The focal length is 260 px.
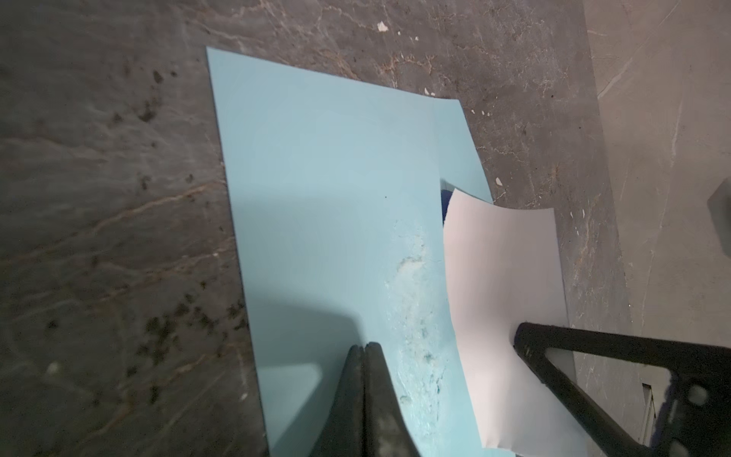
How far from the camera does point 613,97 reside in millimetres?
448

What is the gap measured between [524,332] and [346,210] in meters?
0.12

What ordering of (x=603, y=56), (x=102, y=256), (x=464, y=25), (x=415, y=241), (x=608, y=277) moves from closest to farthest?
(x=102, y=256)
(x=415, y=241)
(x=464, y=25)
(x=608, y=277)
(x=603, y=56)

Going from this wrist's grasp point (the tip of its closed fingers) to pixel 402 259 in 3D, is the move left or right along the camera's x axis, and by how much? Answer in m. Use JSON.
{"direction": "right", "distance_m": 0.017}

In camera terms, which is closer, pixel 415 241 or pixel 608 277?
pixel 415 241

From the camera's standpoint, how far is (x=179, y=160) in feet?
0.23

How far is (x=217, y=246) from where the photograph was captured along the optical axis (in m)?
0.07

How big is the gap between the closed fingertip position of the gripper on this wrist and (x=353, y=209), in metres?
0.05

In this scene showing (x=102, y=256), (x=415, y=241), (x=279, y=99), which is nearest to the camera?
(x=102, y=256)

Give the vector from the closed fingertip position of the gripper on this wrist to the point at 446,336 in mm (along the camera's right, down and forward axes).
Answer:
(41, 5, 33)

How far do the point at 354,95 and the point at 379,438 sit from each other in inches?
4.31

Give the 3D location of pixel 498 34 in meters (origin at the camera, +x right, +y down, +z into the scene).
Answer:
(0.109, -0.139, 0.208)

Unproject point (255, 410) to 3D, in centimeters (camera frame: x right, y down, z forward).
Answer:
(-3.3, 5.4, 7.6)

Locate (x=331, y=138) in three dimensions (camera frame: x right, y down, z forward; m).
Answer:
(-0.013, -0.029, 0.100)

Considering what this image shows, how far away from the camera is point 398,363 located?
0.11m

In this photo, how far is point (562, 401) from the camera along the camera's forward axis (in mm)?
125

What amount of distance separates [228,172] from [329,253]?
0.135ft

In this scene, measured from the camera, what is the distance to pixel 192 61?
75 millimetres

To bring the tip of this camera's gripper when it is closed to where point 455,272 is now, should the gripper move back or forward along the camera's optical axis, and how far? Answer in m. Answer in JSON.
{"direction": "forward", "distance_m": 0.041}

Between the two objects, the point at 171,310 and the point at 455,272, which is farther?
the point at 455,272

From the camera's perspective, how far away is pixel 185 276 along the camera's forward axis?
69 millimetres

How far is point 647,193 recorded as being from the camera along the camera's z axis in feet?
1.41

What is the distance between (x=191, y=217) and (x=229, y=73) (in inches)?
1.73

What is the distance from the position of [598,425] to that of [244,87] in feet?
0.63

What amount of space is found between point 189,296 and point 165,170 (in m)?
0.03

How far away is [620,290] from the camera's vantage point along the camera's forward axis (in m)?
0.38

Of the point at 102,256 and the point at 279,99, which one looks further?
the point at 279,99
